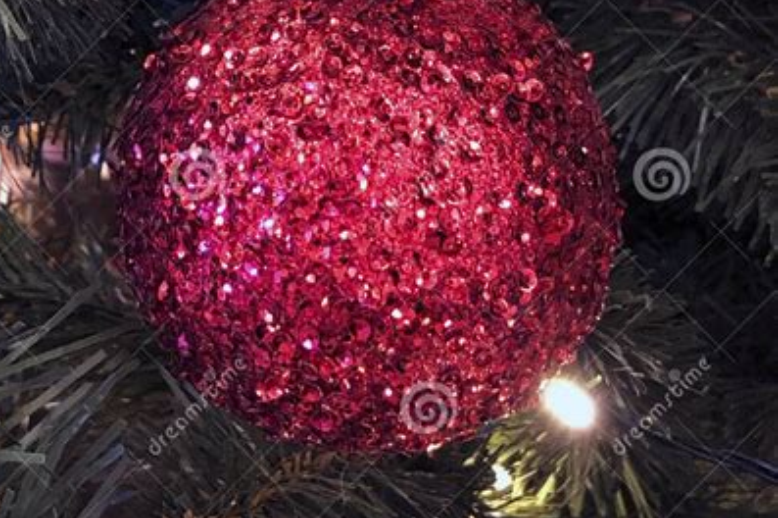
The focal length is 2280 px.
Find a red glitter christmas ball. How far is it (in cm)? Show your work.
Pixel: (369, 203)
Edges: (118, 148), (612, 258)
Span in the image = √((612 - 118)² + (258 - 148)²) = 506 px
True span ≈ 9.8 cm
Depth = focal length × true span / span in the image = 2280 × 9.8 / 506 = 44.2 cm
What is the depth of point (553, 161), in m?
0.447
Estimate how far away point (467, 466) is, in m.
0.531
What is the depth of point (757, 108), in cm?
50.4
